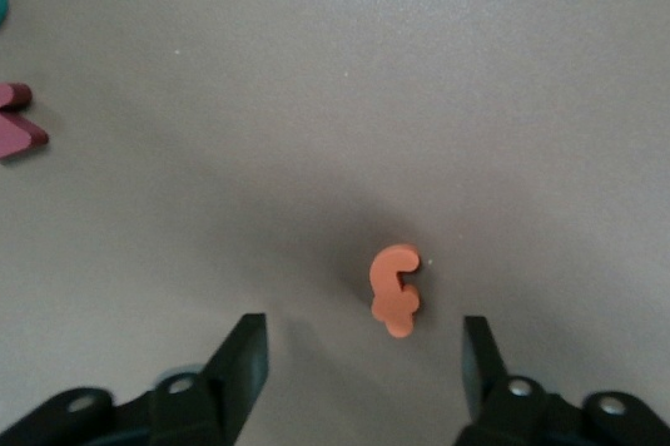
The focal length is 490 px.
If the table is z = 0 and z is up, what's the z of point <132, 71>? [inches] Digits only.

0.0

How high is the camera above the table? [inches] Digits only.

6.6

